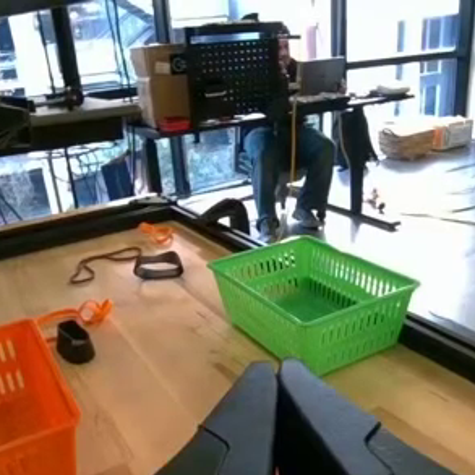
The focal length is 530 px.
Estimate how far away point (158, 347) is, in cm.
45.6
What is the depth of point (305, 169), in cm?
311.8
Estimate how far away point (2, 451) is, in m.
0.262
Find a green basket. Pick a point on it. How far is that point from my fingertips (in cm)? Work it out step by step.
Where the fingertips would meet: pixel (280, 382), depth ≈ 10.9 cm
Green basket: pixel (313, 300), depth ≈ 50.1 cm
Forward = object depth - fingertip depth = 50.1 - 10.9 = 39.2 cm
Right of the fingertips ≈ 6.9 cm
Down from the fingertips ≈ -1.1 cm
Distance = sqrt(forward^2 + right^2 + down^2) = sqrt(39.2^2 + 6.9^2 + (-1.1)^2) = 39.8 cm
